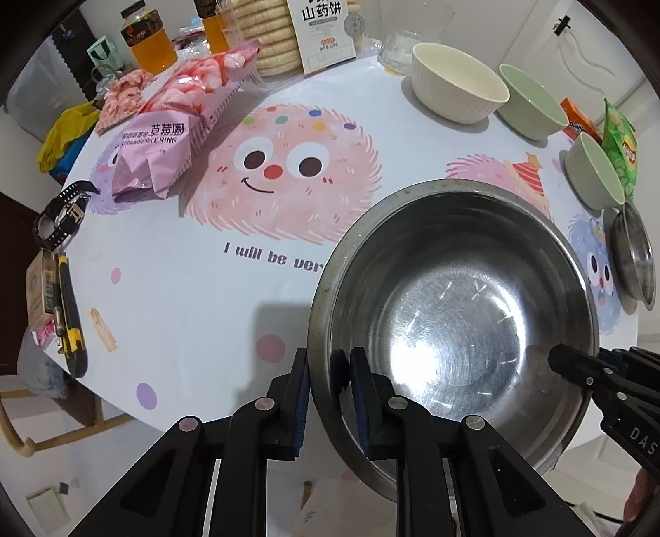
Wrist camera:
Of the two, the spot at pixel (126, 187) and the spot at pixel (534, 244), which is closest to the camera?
the spot at pixel (534, 244)
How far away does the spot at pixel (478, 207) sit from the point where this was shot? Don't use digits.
one hundred thirty millimetres
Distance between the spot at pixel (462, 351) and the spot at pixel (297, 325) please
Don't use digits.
one hundred seventeen millimetres
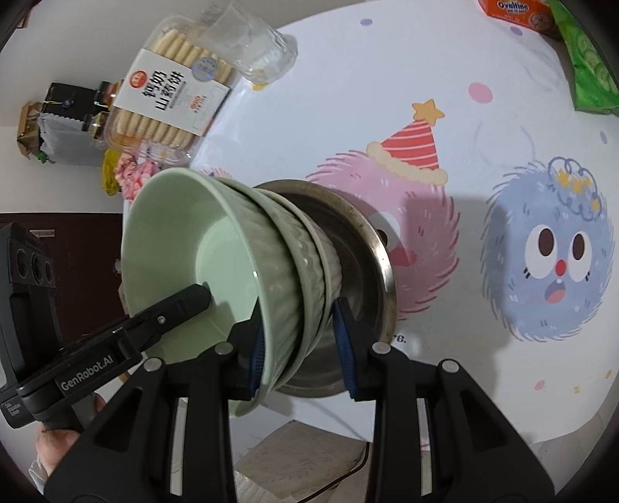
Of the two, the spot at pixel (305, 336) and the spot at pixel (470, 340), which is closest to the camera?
the spot at pixel (305, 336)
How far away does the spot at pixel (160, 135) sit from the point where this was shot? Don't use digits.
two hundred seventy-seven millimetres
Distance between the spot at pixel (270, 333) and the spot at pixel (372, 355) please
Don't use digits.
thirty-six millimetres
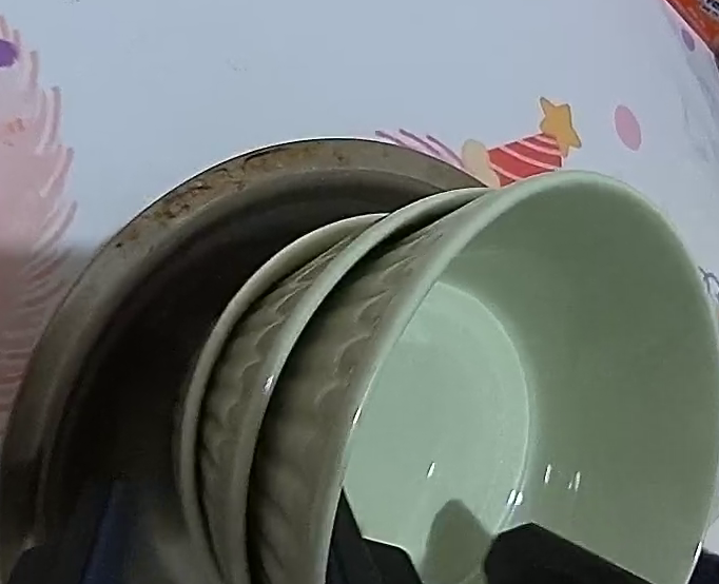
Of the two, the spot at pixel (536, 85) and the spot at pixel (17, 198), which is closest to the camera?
the spot at pixel (17, 198)
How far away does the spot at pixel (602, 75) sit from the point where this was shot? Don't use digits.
three hundred nineteen millimetres
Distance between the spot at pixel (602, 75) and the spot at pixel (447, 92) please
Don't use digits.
one hundred twenty-one millimetres
